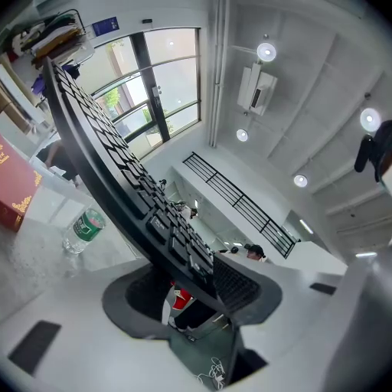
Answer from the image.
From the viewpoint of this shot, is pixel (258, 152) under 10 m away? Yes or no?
Yes

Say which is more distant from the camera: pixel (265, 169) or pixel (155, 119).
Pixel (265, 169)

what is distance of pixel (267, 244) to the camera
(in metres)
3.54 m

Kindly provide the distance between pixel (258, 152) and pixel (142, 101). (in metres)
4.67 m

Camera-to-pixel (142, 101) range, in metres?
2.32 m

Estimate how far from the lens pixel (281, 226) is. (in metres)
3.84 m

